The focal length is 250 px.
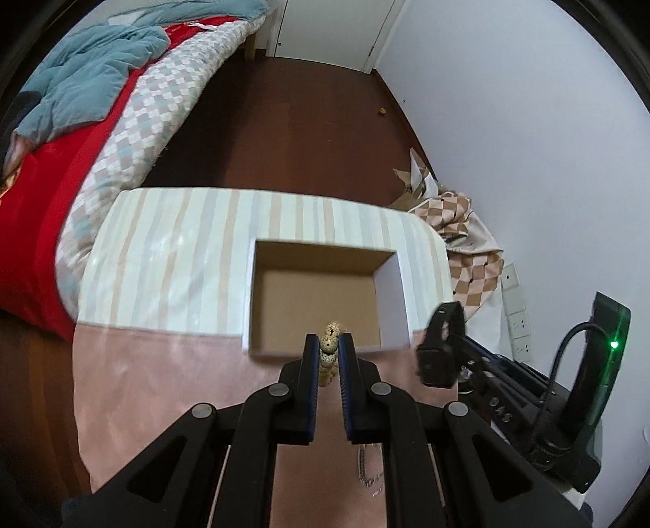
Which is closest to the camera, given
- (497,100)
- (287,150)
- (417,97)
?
(497,100)

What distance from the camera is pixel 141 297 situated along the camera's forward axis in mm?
261

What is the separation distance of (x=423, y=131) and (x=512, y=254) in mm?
898

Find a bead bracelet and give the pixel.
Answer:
(330, 349)

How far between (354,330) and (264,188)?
30.68 inches

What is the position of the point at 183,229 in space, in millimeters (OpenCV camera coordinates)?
(-206, -66, 311)

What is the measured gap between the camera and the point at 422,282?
385 mm

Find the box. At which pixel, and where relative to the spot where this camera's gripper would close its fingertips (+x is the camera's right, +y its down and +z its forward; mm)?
(321,300), offset (-8, -2, 197)

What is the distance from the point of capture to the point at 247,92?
116.3 centimetres

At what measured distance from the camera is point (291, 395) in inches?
2.94

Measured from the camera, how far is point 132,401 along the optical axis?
0.210 m

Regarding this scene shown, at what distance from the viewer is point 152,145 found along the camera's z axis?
369 millimetres

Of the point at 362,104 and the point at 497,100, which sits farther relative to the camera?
the point at 362,104

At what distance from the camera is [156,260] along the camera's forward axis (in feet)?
0.933

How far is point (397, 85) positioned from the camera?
4.507 ft

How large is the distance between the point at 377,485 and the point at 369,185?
1102 mm

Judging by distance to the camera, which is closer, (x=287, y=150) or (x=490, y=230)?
(x=490, y=230)

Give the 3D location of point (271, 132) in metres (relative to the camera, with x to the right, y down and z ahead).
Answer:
(-0.273, -0.704, 1.058)

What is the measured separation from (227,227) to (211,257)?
51mm
